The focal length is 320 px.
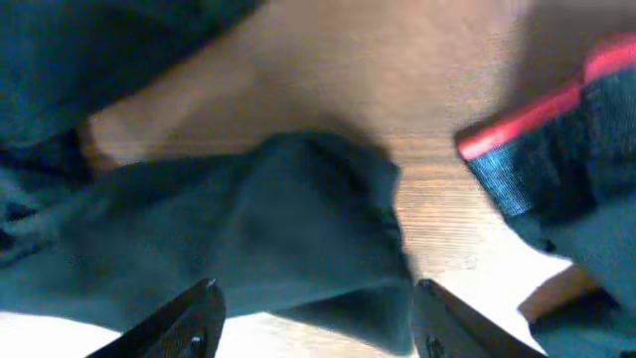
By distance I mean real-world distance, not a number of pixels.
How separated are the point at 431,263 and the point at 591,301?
0.08 meters

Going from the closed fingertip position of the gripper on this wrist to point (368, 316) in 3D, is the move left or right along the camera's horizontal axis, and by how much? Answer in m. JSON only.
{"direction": "right", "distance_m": 0.033}

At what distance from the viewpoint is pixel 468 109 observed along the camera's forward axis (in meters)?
0.19

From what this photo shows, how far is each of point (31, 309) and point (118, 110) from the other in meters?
0.18

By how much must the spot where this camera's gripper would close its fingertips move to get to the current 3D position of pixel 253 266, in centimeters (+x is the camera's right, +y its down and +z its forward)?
(-3.8, 2.0, 10.6)

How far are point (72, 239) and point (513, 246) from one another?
324 millimetres

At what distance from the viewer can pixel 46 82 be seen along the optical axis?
0.28 meters

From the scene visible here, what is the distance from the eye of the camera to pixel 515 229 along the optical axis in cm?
17.5

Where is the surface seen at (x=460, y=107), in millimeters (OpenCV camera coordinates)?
(87, -42, 192)

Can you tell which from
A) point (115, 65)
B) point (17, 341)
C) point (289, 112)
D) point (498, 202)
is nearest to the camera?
point (498, 202)

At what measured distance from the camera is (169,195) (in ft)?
0.78

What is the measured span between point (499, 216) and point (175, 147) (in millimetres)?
246

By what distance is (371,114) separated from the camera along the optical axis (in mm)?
211

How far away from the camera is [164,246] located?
0.762 feet

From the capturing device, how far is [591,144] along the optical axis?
138 millimetres

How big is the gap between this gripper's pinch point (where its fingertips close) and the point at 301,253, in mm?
98

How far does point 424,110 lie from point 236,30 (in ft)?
0.50

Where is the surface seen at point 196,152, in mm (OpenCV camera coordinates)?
(-98, -21, 264)

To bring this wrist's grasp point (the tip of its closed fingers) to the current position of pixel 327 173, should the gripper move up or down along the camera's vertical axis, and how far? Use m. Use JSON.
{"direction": "up", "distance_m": 0.037}

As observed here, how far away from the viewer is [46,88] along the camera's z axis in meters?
0.28

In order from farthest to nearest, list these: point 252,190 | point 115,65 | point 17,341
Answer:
point 17,341 > point 115,65 > point 252,190

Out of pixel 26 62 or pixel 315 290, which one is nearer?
pixel 315 290

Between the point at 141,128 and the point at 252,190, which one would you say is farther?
the point at 141,128

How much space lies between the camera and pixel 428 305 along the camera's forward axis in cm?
8.3

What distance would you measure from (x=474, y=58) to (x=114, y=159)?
1.005ft

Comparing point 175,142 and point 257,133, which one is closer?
point 257,133

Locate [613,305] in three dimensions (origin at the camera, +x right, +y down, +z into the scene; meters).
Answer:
(0.154, 0.066, 0.165)
